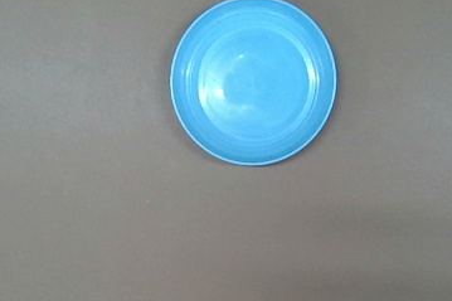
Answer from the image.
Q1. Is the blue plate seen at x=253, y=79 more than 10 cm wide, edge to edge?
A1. Yes

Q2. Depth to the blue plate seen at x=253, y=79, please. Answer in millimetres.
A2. 603

